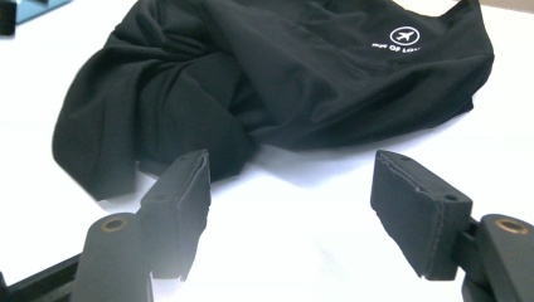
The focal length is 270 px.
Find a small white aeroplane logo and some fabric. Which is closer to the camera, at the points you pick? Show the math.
Small white aeroplane logo: at (404, 34), depth ~ 23.6 cm
Fabric: at (219, 76), depth ~ 17.6 cm
Compare the depths: 17.6 < 23.6
Closer to the camera: fabric
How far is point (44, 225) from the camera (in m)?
0.154
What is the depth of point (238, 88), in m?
0.175
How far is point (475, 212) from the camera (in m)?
0.145
